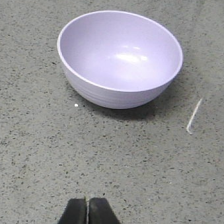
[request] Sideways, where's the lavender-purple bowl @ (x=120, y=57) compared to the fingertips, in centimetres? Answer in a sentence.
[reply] The arm's lateral step to align the jaws with the lavender-purple bowl @ (x=120, y=57) is 4.4cm right.
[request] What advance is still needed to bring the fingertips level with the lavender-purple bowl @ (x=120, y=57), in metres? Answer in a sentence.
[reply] Ignoring sideways offset, the lavender-purple bowl @ (x=120, y=57) is ahead of the fingertips along the tool axis by 0.314m.
